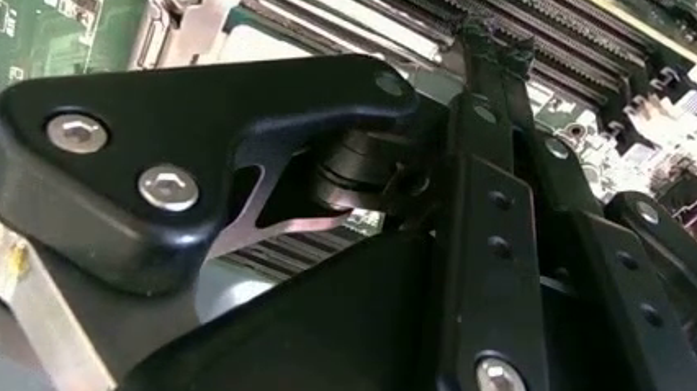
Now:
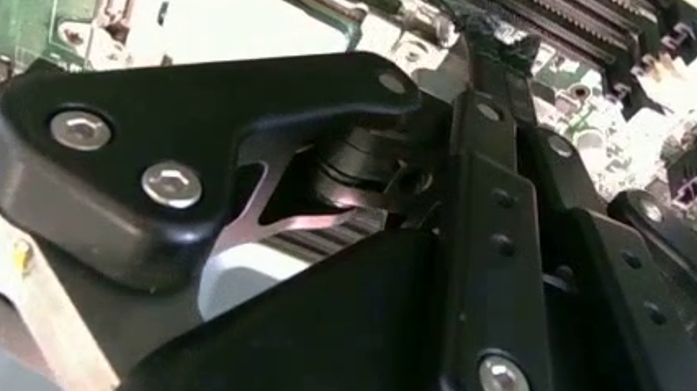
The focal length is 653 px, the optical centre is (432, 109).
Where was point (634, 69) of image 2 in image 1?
[625, 108]
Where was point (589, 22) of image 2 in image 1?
[584, 66]
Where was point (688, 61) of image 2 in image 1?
[673, 100]
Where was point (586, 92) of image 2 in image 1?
[581, 130]
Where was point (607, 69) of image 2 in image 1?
[601, 109]
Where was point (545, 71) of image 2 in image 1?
[544, 112]
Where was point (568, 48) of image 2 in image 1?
[565, 90]
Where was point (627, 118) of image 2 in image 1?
[621, 153]
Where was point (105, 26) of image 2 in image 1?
hidden
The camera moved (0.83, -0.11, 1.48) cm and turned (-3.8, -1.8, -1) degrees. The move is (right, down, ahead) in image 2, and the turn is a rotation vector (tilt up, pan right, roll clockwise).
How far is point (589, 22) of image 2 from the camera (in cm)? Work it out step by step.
Same point in image 1: (584, 66)
Lens distortion: small
Without the rotation = (584, 66) rotated by (3.8, 1.8, 1) degrees = (608, 25)
Parallax in x = 608 - 589 = 19 px
Pixels from centre = 608 - 432 = 176 px
Depth = (focal length * move right - pixels from centre * move ahead) / parallax = (653 * 0.83 - 176 * 1.48) / 19 = (541.99 - 260.48) / 19 = 281.51 / 19 = 14.8 cm
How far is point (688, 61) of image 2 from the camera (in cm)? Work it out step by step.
Same point in image 1: (673, 100)
Lens distortion: small
Without the rotation = (673, 100) rotated by (3.8, 1.8, 1) degrees = (698, 61)
Parallax in x = 698 - 688 = 10 px
Pixels from centre = 698 - 432 = 266 px
Depth = (focal length * move right - pixels from centre * move ahead) / parallax = (653 * 0.83 - 266 * 1.48) / 10 = (541.99 - 393.68) / 10 = 148.31 / 10 = 14.8 cm
